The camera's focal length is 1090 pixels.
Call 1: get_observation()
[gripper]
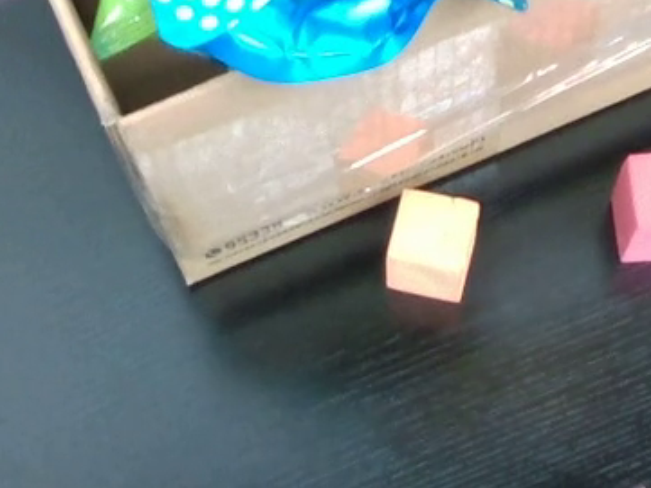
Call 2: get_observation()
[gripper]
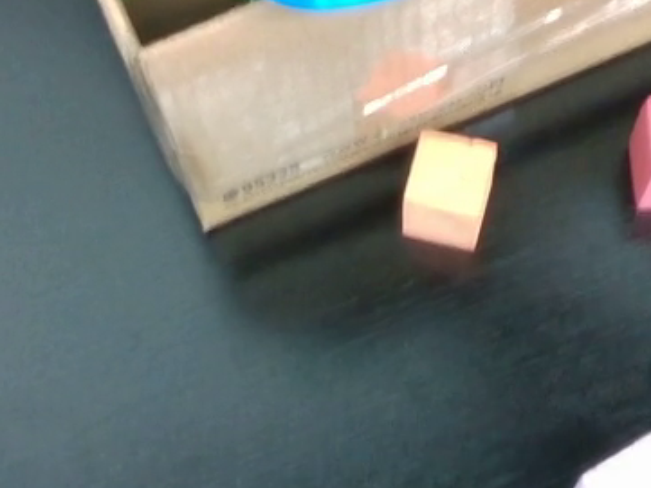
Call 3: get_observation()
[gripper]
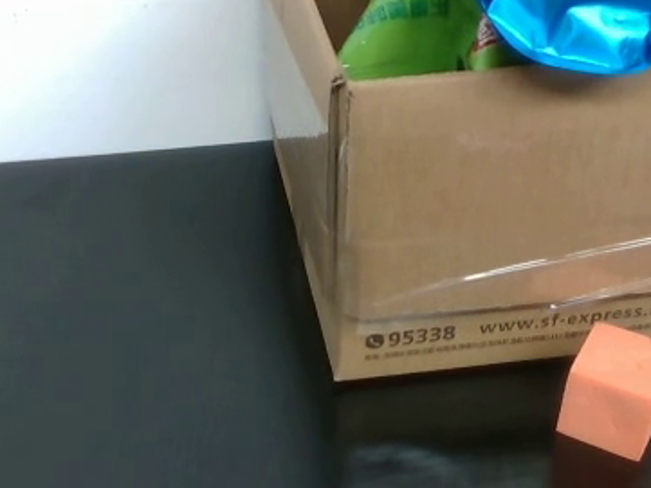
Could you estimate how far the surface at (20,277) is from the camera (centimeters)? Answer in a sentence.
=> The distance between the camera and the surface at (20,277) comes out to 55.6 centimeters.
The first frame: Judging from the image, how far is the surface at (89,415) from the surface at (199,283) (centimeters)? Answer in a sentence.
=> The segment joining the surface at (89,415) and the surface at (199,283) has a length of 8.5 centimeters.
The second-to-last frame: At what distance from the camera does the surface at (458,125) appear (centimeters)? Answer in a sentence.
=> The surface at (458,125) sits 56.0 centimeters from the camera.
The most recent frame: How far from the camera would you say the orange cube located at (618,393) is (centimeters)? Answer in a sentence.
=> Looking through the camera, the orange cube located at (618,393) is about 44.5 centimeters away.
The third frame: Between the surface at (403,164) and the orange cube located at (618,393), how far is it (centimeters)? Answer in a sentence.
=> Taking depth into account, the orange cube located at (618,393) and the surface at (403,164) are 13.0 centimeters apart.
